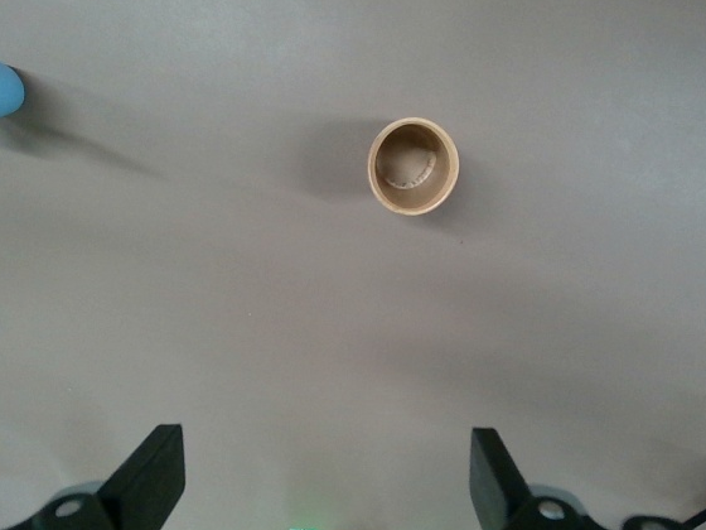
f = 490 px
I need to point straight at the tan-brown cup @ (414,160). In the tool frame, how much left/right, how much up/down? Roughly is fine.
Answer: right: 7 centimeters, then up: 12 centimeters
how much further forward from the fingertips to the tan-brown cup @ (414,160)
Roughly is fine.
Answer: 39 centimeters
